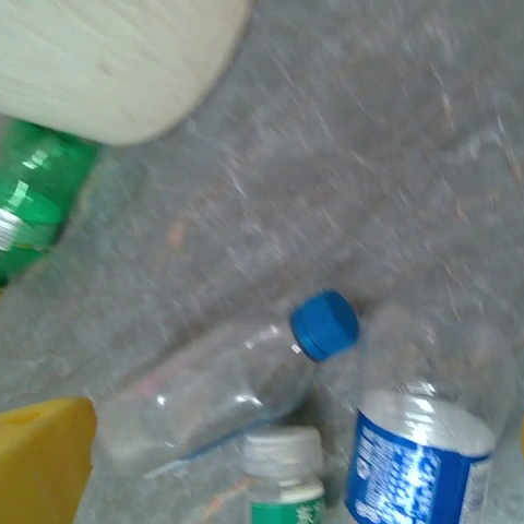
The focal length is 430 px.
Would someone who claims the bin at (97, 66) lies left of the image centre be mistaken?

No

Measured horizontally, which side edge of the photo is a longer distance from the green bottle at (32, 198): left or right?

Right

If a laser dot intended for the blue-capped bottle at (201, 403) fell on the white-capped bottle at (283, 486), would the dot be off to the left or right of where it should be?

Right

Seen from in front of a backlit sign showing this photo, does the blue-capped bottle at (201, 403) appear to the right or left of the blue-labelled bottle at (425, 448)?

Left

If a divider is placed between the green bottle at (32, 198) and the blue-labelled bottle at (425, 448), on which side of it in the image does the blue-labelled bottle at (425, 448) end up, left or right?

Right

